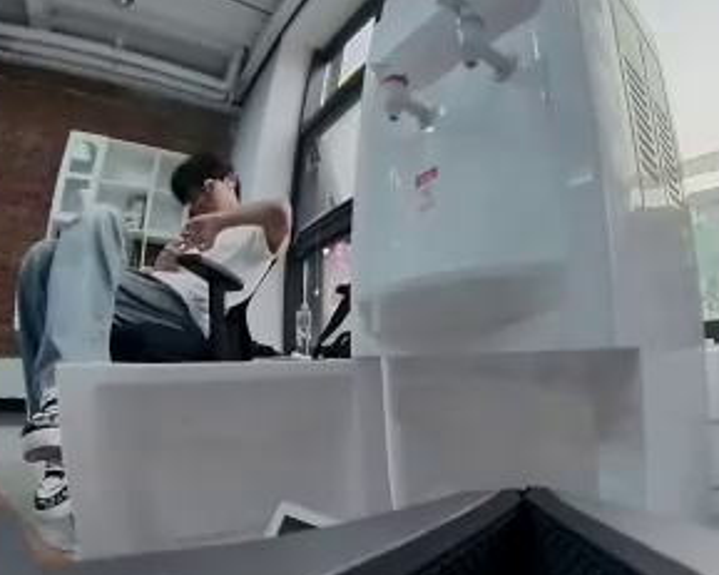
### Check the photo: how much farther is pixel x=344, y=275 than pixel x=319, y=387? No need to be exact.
165 centimeters.

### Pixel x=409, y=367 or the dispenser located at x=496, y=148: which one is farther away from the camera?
Pixel x=409, y=367.

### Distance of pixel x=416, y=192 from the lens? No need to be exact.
37 centimeters.

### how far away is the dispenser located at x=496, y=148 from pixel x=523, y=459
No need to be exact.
25 centimeters.

